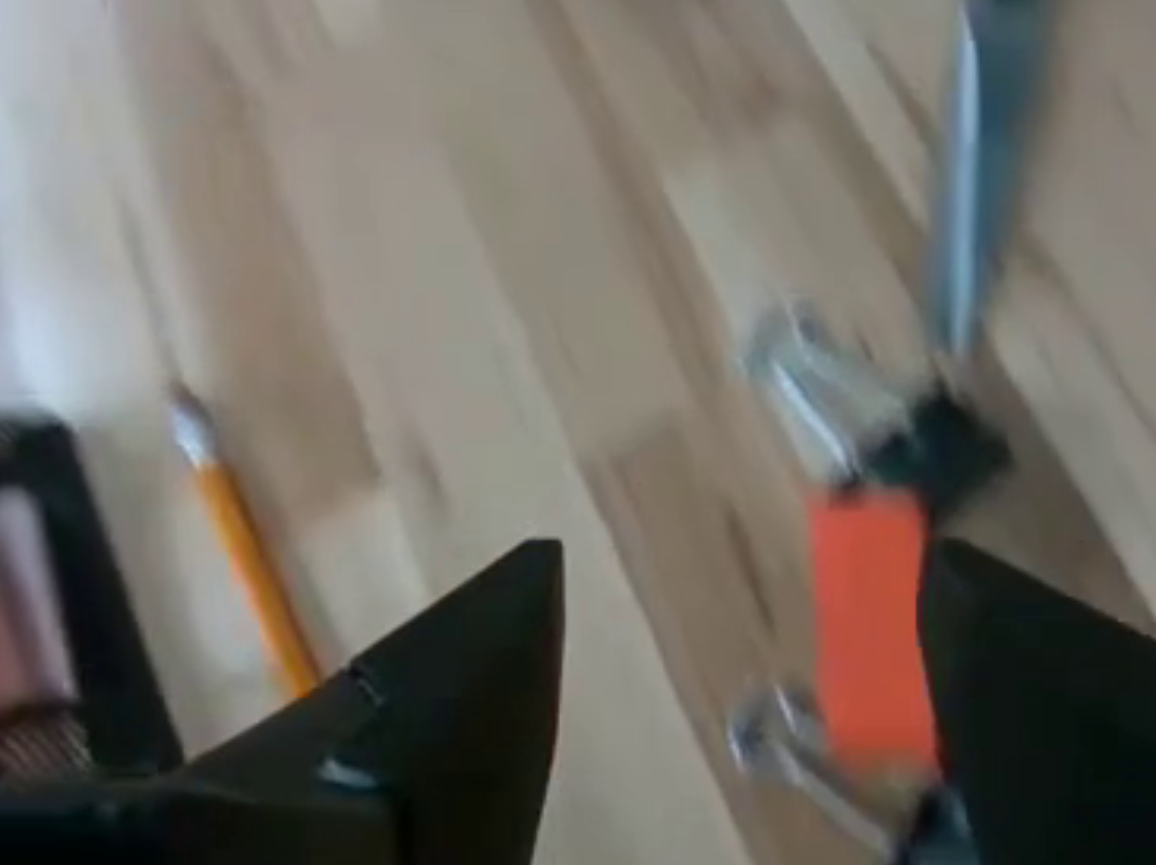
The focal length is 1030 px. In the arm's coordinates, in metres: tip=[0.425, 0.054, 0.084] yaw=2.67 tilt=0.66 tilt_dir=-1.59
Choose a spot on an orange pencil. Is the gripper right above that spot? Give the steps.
Orange pencil: at (216, 484)
Going straight down, the gripper lands at: (873, 621)
Error right in the image ≈ -0.158 m
Error up in the image ≈ 0.036 m
Image right, in the arm's axes = (cos(yaw), sin(yaw)) = (cos(2.67), sin(2.67)) = (-0.891, 0.454)
Image up, in the arm's axes = (-sin(yaw), cos(yaw)) = (-0.454, -0.891)
Move = error right · image right + error up · image up = -0.158 · (-0.891, 0.454) + 0.036 · (-0.454, -0.891) = (0.124, -0.104) m
Target = tip + move = (0.425, 0.054) + (0.124, -0.104) = (0.549, -0.050) m
Length of the move = √(0.124² + (-0.104)²) = 0.162 m
Lined up (within 0.02 m)? 0.162 ≥ 0.02, so no
